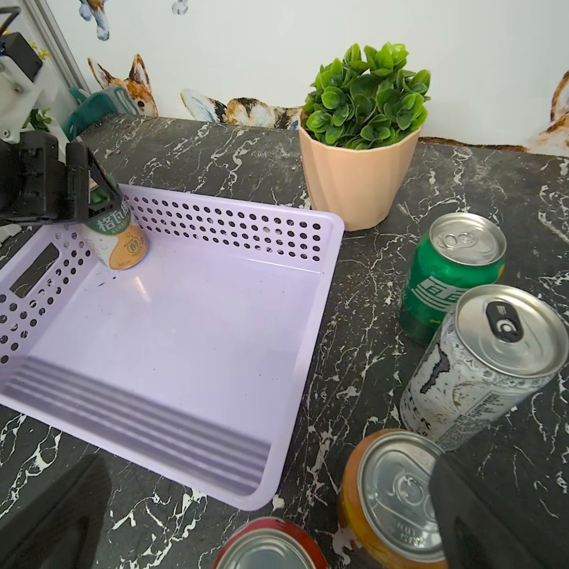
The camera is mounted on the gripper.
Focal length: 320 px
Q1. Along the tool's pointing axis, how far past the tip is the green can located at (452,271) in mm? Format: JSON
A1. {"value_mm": 165}

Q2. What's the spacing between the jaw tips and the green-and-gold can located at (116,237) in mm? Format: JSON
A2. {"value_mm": 373}

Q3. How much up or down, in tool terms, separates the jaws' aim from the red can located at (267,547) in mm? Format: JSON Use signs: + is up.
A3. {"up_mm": -94}

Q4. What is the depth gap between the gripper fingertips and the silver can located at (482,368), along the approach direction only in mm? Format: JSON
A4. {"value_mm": 73}

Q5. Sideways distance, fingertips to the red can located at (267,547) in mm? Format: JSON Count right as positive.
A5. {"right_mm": -2}

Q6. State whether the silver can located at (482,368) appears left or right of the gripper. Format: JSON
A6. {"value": "right"}

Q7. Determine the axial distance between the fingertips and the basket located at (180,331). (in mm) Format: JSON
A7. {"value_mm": 250}

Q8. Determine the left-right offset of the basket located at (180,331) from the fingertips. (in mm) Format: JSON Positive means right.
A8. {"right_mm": -106}

